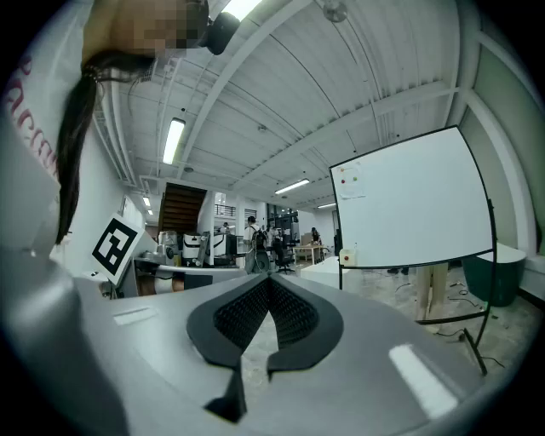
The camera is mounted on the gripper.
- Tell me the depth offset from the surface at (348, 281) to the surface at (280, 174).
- ~1.61 meters
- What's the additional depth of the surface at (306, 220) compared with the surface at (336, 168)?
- ~3.61 meters
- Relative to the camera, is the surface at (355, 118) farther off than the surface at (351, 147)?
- no
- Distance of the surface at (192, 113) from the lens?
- ~1.24 meters
